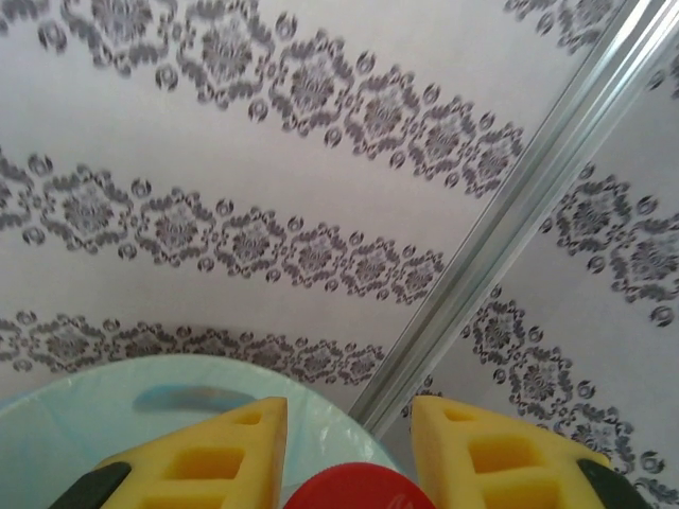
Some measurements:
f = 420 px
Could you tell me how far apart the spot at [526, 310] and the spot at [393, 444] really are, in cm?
24.0 cm
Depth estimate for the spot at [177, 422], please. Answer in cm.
29.6 cm
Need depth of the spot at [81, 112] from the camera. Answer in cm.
25.4 cm
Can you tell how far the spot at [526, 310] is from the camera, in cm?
38.1 cm
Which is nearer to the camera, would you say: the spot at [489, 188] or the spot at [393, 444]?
the spot at [489, 188]
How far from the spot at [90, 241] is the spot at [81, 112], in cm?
9.5 cm
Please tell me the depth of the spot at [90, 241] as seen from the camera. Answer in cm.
30.4 cm
